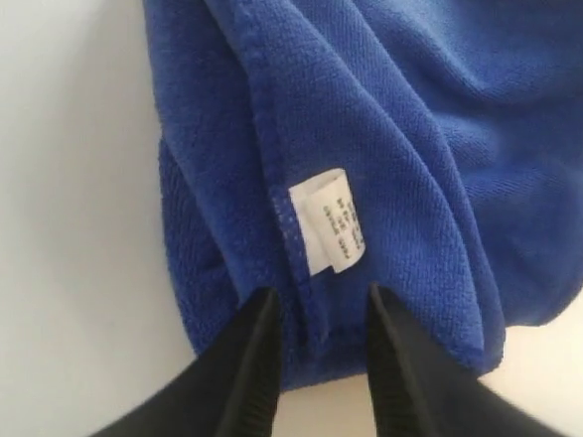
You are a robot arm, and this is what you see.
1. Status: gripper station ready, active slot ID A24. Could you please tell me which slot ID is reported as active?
The active slot ID is A24.
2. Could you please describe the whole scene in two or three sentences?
A piece of blue fabric with a small white tag lies loosely folded on a pale, plain surface. Two dark gripper fingers reach in from the bottom of the view, close to the fabric.
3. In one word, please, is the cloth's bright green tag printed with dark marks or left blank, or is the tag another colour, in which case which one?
White
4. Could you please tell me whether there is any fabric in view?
Yes, there is fabric in view.
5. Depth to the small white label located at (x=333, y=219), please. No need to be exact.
It's roughly 13 cm from the lens.
